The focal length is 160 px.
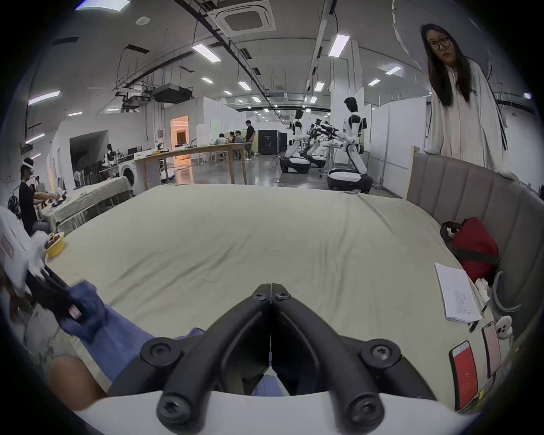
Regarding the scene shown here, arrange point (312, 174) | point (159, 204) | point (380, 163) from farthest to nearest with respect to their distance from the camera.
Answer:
point (312, 174) → point (380, 163) → point (159, 204)

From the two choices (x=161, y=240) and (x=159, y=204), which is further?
(x=159, y=204)

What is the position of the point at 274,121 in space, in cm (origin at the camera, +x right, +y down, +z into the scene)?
(13.4, -465.3, 685.6)

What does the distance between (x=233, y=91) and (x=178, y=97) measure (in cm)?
272.3

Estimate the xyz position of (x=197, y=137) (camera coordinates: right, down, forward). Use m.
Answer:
(-0.991, -1.066, 1.831)

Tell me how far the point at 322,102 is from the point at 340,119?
2.964 meters

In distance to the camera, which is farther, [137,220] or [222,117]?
[222,117]

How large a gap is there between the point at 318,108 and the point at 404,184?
6.389 meters

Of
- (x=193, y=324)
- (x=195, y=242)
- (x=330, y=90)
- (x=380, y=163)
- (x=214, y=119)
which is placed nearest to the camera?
(x=193, y=324)

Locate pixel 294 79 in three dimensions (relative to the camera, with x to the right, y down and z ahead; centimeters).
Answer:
(110.3, -681.2, 597.3)

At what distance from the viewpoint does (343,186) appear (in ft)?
7.256

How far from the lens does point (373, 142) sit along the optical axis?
2.943 m

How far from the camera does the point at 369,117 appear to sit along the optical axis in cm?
297.5

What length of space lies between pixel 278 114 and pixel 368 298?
816.4cm

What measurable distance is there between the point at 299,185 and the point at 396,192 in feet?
5.985

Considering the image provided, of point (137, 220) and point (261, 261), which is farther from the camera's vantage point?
point (137, 220)

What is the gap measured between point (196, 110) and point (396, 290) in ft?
26.214

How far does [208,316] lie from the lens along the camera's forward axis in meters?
0.238

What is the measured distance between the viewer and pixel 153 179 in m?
2.301

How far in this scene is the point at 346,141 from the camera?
6.723 ft

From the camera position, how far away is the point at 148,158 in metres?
1.806

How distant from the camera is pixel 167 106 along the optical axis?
526.2cm

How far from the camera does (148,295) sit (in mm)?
254
